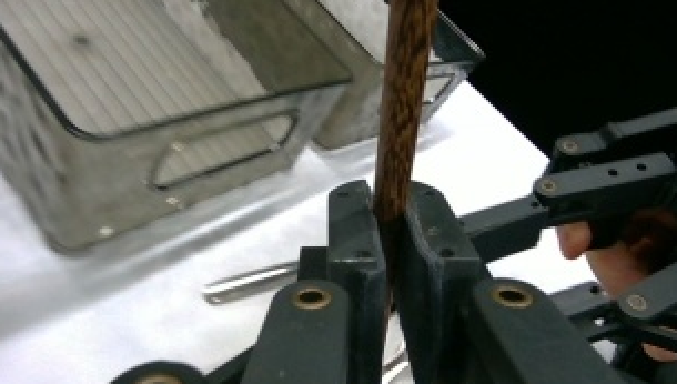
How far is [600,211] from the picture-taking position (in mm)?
174

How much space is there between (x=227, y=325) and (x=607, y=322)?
15.4 centimetres

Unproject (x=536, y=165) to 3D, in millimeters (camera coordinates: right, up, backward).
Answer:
(196, 27, -474)

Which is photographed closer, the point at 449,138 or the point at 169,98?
the point at 169,98

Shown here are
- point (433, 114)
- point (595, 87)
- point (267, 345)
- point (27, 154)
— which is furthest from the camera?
point (595, 87)

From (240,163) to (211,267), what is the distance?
5.4cm

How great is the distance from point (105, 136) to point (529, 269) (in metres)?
0.311

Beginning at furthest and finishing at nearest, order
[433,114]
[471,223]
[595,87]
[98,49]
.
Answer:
1. [595,87]
2. [433,114]
3. [98,49]
4. [471,223]

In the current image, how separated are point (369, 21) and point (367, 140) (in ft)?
0.470

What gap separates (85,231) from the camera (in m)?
0.198

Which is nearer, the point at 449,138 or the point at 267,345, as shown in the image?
the point at 267,345

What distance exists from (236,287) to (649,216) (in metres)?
0.185

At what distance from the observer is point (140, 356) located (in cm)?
19.4

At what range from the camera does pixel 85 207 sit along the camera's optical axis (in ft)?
0.605

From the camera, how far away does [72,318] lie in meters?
0.190

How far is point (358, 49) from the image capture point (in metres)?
0.285

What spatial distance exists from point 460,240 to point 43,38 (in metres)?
0.287

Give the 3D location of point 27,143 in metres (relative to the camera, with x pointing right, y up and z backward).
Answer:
(-0.117, 0.019, -0.180)

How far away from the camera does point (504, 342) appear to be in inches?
2.37

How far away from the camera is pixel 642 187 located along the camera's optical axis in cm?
16.6

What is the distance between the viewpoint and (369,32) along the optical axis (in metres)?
0.443

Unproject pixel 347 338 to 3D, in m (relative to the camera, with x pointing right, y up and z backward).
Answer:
(0.001, -0.019, -0.063)

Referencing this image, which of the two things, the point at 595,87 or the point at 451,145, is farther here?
the point at 595,87
